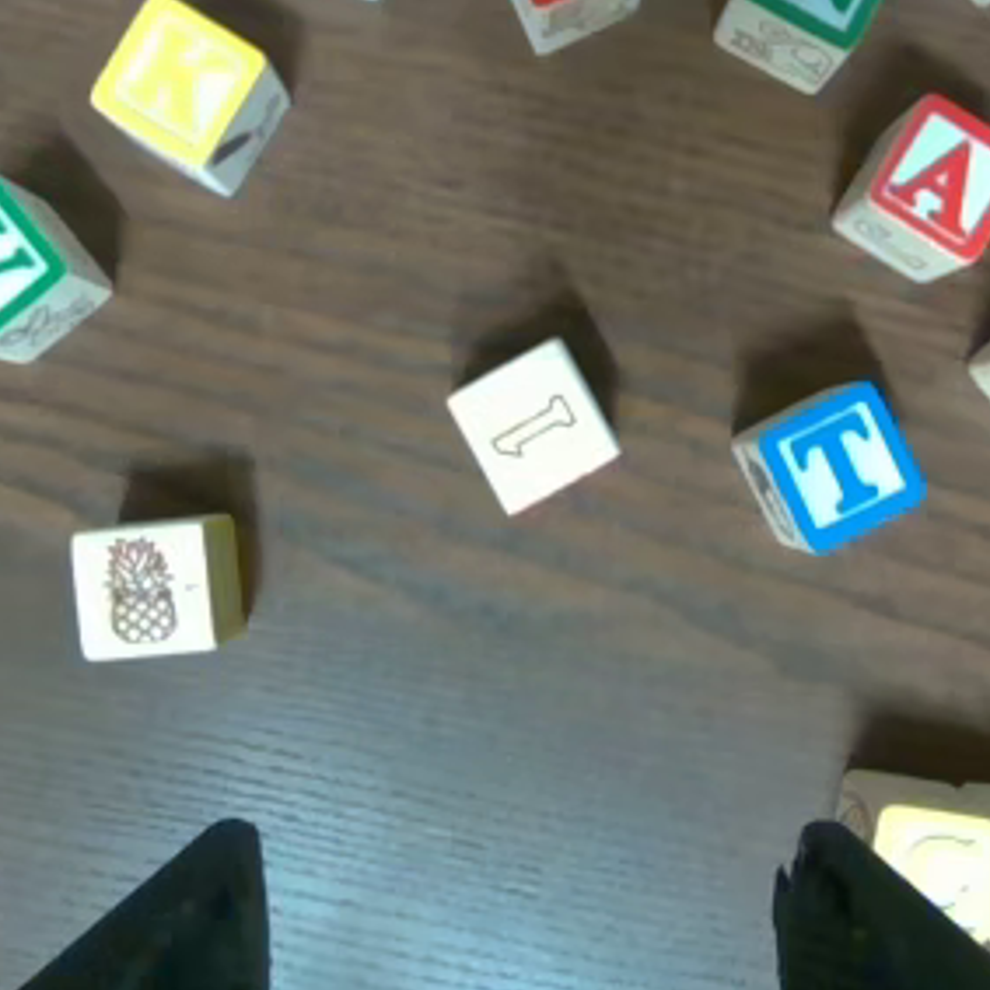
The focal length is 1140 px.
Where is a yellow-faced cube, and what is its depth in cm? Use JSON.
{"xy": [194, 96], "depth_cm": 25.4}
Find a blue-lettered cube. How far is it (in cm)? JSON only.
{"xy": [830, 467], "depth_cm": 25.7}
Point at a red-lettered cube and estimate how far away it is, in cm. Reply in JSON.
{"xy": [946, 173], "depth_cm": 25.6}
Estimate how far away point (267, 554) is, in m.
0.287
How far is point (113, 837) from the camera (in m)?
0.288
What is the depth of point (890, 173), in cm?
25.6
